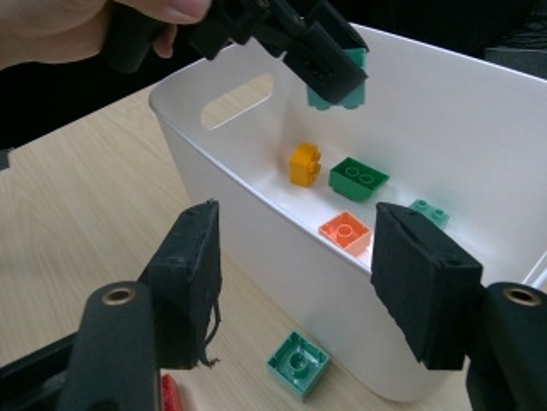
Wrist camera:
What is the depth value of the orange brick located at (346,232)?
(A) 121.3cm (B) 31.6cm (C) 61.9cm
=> (B) 31.6cm
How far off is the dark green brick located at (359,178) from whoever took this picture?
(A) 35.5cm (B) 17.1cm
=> (A) 35.5cm
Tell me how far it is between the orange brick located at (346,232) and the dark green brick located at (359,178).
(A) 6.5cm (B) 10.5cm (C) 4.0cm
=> (A) 6.5cm
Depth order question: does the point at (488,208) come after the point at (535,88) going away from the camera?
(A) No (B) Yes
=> (B) Yes
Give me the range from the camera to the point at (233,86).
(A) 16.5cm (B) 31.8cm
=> (B) 31.8cm
